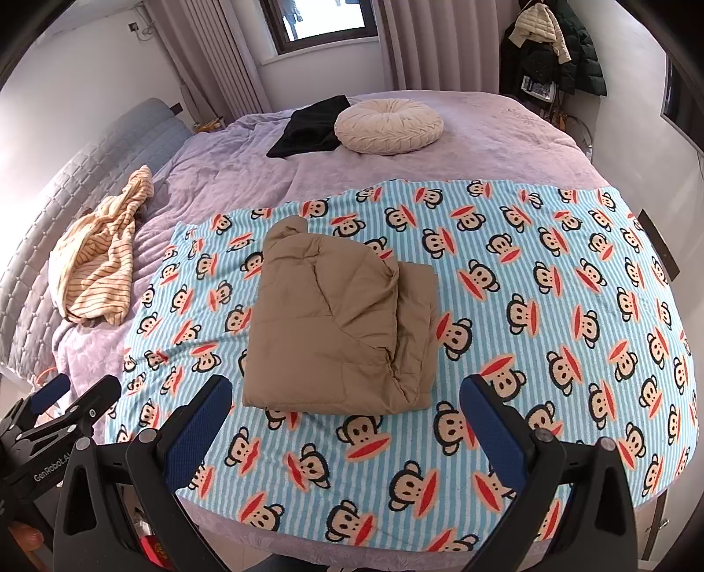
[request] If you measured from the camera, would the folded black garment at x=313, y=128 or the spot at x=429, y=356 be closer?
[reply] the spot at x=429, y=356
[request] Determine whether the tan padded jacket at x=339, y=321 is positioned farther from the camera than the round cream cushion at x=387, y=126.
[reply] no
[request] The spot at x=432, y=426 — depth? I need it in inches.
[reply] 13.9in
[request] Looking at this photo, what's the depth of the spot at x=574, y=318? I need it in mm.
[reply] 378mm
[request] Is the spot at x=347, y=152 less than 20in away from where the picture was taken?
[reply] no
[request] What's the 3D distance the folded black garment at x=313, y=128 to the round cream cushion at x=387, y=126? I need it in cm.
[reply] 33.4cm
